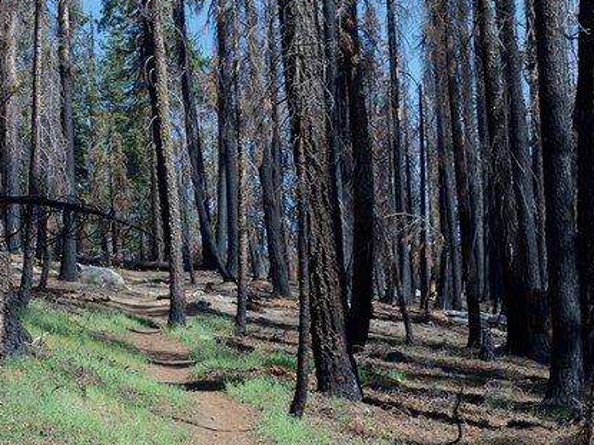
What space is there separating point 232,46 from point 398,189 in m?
20.1

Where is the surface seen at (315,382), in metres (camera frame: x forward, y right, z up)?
(15.55, 0.29, -2.47)

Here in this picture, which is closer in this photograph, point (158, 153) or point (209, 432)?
point (209, 432)

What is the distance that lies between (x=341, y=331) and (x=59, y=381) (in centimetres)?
401

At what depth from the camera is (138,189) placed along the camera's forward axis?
69828 millimetres

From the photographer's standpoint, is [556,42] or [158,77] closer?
[556,42]

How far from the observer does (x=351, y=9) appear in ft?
65.3

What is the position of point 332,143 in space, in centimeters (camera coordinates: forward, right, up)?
(2071, 72, 159)

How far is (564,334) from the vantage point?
15.0m

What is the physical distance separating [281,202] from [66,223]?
39022 mm

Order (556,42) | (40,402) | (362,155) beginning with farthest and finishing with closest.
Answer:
(362,155)
(556,42)
(40,402)

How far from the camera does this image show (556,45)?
15756 mm

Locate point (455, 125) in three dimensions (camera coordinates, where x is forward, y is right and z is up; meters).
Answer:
(26.76, 4.15, 2.53)

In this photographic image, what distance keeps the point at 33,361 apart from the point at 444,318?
25.1 meters

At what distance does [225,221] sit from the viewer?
2031 inches

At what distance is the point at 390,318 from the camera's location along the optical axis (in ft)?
111

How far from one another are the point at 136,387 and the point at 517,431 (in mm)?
5164

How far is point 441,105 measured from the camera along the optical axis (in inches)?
1399

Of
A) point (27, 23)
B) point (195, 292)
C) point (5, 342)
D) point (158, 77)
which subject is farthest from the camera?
point (195, 292)

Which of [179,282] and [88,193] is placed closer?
[179,282]

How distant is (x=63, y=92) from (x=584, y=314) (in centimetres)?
2137

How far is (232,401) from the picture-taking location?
14.6m

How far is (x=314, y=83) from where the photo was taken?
1313 cm
